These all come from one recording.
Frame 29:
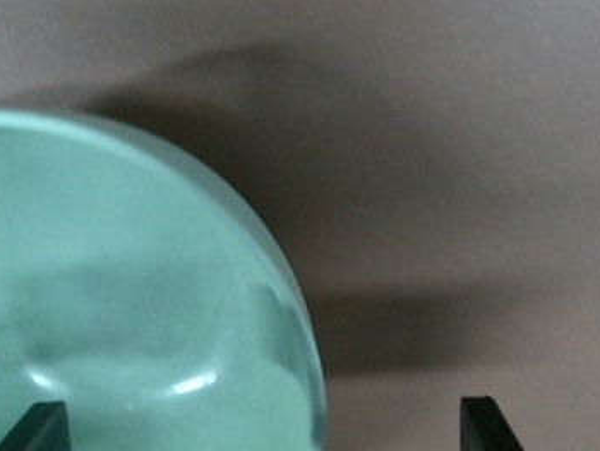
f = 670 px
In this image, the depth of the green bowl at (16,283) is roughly 203mm.
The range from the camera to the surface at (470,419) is 140mm.
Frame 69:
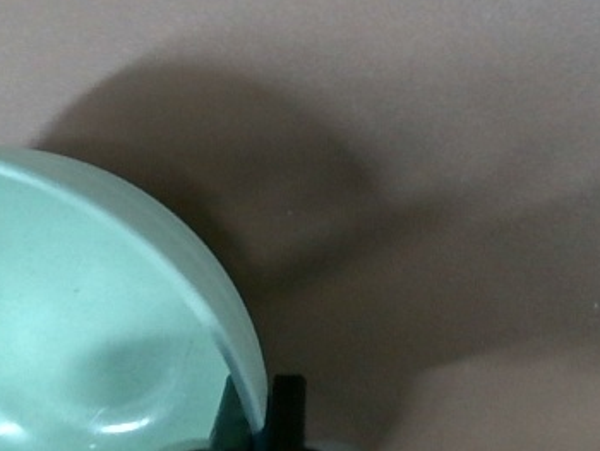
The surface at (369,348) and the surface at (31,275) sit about 89mm from each other.
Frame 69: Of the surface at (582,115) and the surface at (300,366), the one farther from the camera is the surface at (300,366).
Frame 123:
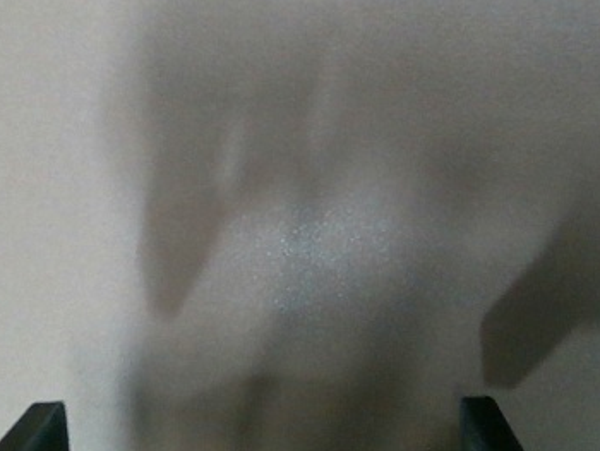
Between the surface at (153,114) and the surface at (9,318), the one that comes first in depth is the surface at (153,114).
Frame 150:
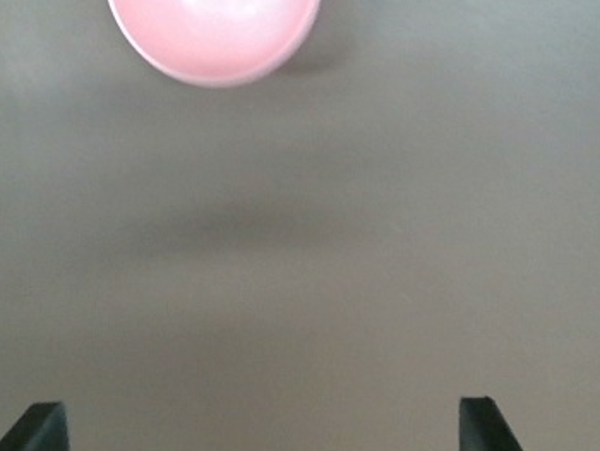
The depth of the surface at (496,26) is 421mm.
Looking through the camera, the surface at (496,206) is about 455mm away.
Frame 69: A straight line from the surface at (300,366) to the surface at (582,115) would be 98mm long.
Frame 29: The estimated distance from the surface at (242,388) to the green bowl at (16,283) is 75mm.
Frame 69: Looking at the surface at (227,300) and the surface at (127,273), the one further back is the surface at (127,273).
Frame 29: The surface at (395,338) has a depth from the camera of 205mm.
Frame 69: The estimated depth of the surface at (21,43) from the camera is 176mm.
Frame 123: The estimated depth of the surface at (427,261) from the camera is 149mm.
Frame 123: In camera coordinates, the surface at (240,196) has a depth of 153mm.
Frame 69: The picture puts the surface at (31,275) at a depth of 171mm.
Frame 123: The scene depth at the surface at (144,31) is 141mm.
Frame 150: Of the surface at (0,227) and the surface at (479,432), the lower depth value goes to the surface at (479,432).
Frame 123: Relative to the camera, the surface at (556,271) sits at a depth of 142mm.
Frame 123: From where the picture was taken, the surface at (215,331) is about 170mm away.
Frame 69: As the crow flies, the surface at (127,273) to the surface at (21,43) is 69mm.
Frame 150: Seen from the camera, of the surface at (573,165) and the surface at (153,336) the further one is the surface at (153,336).
